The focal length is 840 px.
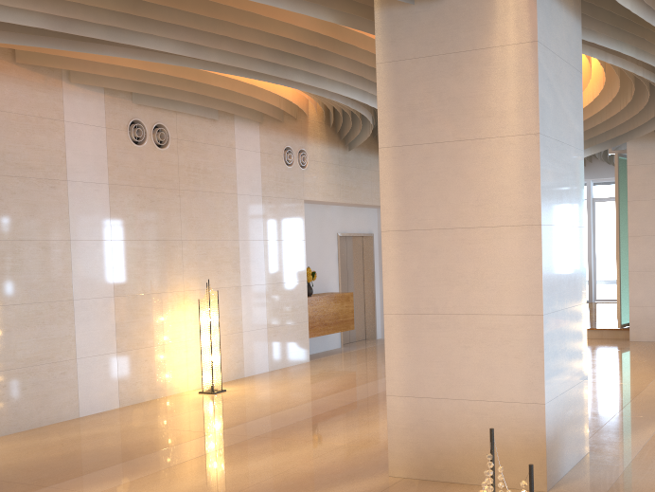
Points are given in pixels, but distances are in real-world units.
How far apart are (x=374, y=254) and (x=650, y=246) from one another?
526 cm

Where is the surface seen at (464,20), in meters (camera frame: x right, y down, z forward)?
(0.97, -1.60, 6.00)

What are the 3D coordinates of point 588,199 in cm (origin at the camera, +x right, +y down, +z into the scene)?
(703, -126, 2226)

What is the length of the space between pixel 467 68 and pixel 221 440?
13.6ft

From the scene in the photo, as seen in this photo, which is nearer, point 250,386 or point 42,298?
point 42,298

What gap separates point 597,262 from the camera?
2233 cm

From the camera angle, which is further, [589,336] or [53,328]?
[589,336]

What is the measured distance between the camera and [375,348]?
1506cm

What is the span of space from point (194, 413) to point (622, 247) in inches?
361

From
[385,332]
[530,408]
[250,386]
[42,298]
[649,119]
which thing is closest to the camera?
[530,408]

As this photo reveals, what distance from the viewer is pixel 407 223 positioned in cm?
624

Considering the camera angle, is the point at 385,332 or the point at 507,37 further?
the point at 385,332

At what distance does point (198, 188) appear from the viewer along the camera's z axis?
11366mm

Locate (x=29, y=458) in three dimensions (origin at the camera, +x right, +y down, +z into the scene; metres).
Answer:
(-2.62, 1.88, 7.58)

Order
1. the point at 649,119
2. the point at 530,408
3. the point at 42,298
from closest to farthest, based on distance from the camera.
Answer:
the point at 530,408
the point at 42,298
the point at 649,119

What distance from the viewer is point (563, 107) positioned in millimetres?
6272

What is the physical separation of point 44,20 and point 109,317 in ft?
13.4

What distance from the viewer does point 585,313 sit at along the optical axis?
22.1 feet

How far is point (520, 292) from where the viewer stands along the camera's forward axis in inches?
228

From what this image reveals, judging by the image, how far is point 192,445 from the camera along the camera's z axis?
779 cm

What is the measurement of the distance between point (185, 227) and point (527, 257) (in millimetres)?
6257

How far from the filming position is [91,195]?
32.1ft

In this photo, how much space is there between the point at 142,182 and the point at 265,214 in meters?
2.56
